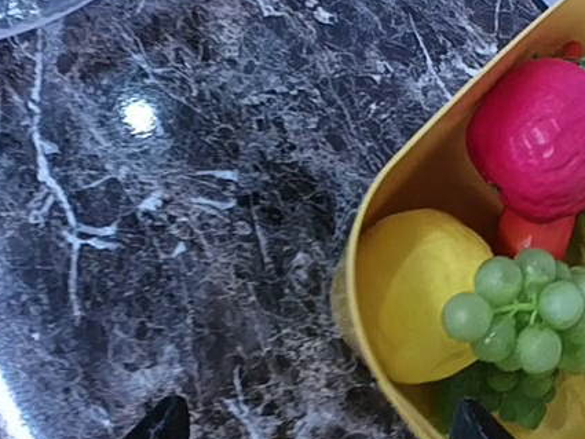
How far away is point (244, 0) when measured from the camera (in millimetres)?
290

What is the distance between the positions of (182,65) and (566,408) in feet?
1.038

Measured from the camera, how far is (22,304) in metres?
0.232

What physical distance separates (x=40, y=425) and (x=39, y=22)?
0.256m

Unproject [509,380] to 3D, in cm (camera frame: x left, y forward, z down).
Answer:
(-11.0, 21.5, 8.4)

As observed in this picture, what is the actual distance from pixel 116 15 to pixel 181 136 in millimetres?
104

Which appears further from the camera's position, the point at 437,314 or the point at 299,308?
the point at 299,308

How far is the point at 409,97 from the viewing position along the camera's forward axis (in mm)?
282

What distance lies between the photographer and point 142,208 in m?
0.252

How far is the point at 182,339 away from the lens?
0.778 ft

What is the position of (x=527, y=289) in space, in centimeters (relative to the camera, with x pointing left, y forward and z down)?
(-8.6, 15.9, 2.7)

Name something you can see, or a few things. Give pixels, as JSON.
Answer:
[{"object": "yellow basket", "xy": [408, 163]}, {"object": "food", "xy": [554, 248]}]

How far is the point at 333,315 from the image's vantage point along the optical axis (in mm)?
244

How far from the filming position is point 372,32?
0.292 m

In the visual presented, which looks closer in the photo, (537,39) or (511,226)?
(537,39)

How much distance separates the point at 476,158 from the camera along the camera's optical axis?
0.663ft

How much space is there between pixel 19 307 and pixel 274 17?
23.7 centimetres

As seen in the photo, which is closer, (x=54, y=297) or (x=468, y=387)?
(x=468, y=387)
